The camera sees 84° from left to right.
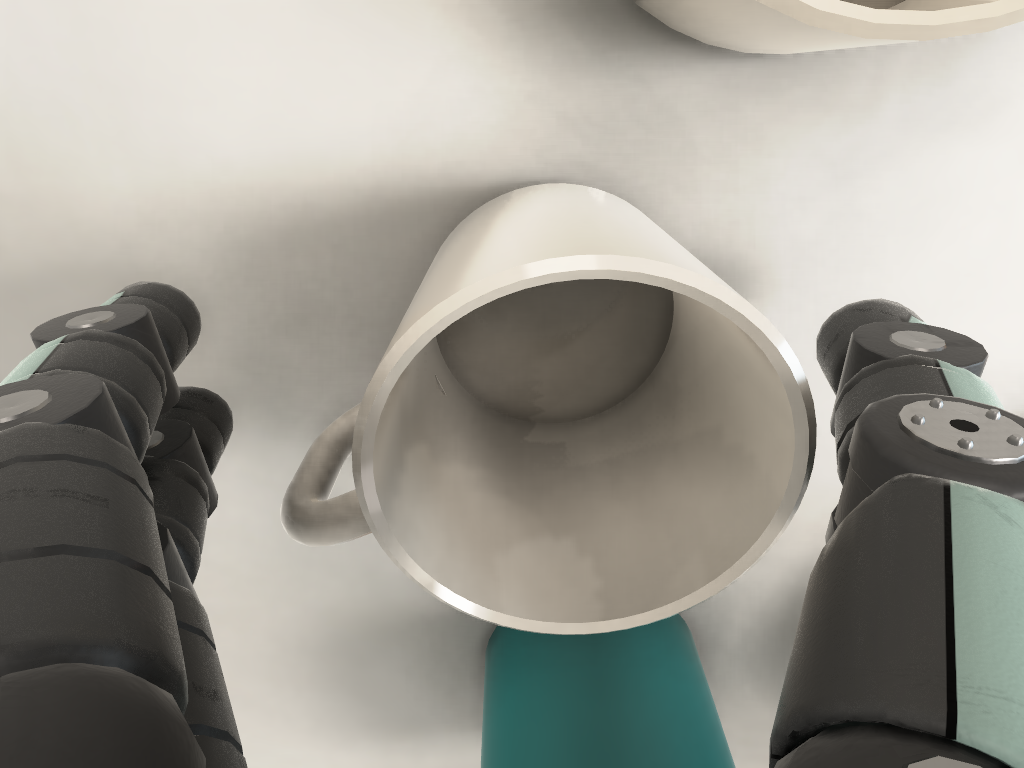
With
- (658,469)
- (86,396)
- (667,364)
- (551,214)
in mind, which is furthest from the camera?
(667,364)

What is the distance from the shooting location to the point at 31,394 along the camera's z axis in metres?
0.09

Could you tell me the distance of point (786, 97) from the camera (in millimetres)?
162

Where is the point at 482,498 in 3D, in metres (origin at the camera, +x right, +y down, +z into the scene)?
(-0.008, 0.032, 0.160)

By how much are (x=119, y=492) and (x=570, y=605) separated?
0.323 ft

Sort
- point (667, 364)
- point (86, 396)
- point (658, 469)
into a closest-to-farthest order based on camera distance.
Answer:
point (86, 396)
point (658, 469)
point (667, 364)

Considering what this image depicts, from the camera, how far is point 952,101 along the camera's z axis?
0.16 m

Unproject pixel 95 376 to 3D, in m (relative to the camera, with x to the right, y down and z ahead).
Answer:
(-0.071, -0.001, 0.097)

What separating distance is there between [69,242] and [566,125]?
0.521 ft

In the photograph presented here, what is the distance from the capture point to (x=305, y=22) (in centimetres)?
15.3

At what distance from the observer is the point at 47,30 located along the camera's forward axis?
6.06 inches

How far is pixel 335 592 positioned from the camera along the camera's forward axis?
0.25m

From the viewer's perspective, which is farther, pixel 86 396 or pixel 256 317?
pixel 256 317

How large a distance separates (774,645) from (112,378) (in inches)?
11.29

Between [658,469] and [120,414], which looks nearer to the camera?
[120,414]

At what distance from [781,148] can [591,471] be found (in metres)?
0.11

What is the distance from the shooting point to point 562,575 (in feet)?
0.47

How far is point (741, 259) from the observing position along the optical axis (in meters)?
0.18

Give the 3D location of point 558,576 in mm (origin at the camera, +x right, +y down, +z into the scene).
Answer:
(12, 48, 144)

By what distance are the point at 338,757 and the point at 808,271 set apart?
1.088 feet

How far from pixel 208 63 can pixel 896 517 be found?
18.9cm

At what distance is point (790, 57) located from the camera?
0.16 meters

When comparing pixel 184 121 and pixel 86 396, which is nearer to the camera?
pixel 86 396
